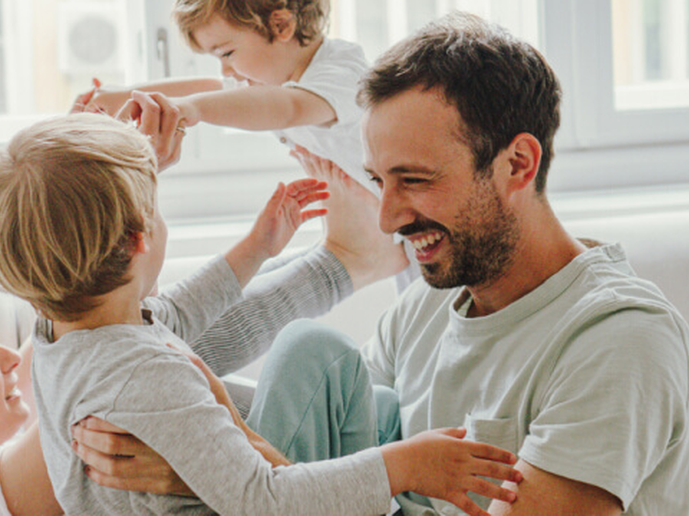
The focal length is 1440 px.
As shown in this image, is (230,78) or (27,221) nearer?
(27,221)

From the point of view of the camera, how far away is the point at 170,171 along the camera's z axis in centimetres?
261

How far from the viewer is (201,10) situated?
5.80ft

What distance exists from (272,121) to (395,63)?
324 mm

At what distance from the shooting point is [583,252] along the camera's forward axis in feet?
4.60

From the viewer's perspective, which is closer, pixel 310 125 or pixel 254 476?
pixel 254 476

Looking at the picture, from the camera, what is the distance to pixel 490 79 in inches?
51.4

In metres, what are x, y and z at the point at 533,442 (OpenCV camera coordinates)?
(0.16, 0.16, 1.24)

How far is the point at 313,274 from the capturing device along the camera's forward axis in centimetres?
174

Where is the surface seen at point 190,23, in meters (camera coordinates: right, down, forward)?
(-0.19, -0.29, 1.80)

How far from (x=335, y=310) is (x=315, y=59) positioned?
493 mm

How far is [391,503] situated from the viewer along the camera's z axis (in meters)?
1.33

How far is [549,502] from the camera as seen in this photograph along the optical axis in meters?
1.21

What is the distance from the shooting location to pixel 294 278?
1736 mm

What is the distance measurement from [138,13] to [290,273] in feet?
3.24

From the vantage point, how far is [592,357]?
4.07 feet

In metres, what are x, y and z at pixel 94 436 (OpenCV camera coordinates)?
(-0.22, 0.16, 1.25)

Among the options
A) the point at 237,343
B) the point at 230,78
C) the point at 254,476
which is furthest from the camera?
the point at 230,78

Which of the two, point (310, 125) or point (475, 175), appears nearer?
point (475, 175)

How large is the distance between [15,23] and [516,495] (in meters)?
1.71

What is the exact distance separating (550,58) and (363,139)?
4.88 ft

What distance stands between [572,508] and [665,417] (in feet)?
0.38

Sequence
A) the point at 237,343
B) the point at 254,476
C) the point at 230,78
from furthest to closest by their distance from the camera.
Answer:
the point at 230,78 > the point at 237,343 > the point at 254,476
